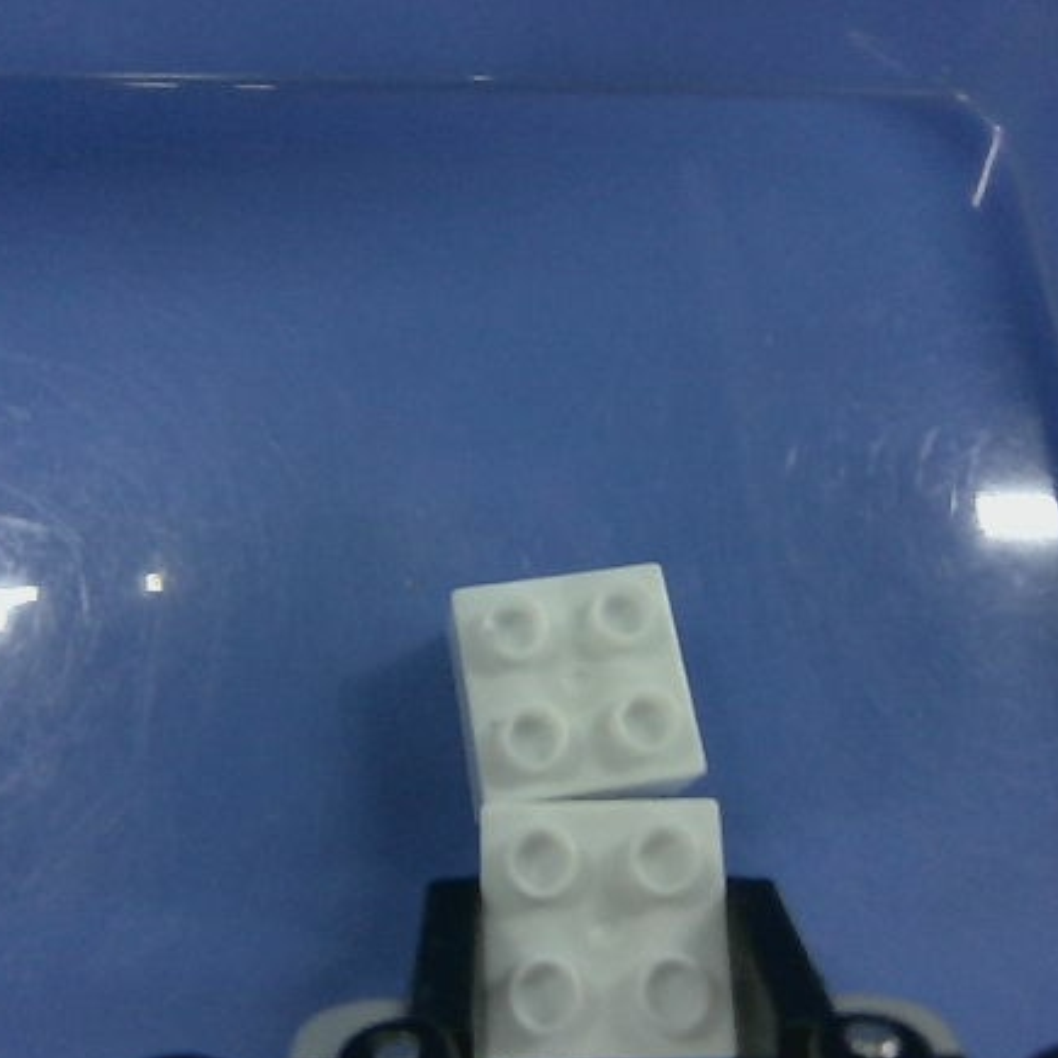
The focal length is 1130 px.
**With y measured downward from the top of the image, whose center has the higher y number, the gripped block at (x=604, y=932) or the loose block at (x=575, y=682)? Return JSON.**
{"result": "the gripped block"}

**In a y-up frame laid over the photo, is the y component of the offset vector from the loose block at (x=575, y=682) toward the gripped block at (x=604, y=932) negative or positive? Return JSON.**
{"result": "negative"}

